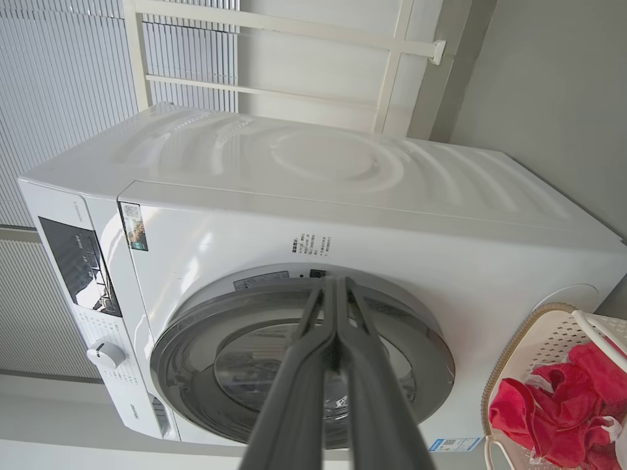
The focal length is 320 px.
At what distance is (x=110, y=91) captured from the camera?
4.009 ft

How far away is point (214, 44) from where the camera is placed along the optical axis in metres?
1.129

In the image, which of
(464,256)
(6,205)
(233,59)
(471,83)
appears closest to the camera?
(464,256)

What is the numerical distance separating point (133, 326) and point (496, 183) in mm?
661

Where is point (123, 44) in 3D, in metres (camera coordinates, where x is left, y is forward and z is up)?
(0.677, 1.137, 0.681)

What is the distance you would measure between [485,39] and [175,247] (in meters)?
1.052

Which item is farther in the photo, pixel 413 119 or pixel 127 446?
pixel 127 446

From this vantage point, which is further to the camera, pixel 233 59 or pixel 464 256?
pixel 233 59

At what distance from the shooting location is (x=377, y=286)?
0.423 m

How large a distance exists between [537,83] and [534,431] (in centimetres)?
68.2

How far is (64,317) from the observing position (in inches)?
71.12

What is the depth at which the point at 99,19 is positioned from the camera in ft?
3.601

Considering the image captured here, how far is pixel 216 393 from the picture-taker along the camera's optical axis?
58.5 centimetres

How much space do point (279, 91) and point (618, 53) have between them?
977 mm

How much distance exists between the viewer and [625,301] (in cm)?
43.6

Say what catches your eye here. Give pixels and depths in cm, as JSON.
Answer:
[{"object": "machine", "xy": [366, 177], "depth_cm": 51.9}]

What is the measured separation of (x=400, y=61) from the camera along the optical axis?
1.119 metres

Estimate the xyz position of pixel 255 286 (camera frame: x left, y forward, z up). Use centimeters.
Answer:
(7.4, 41.1, -6.6)
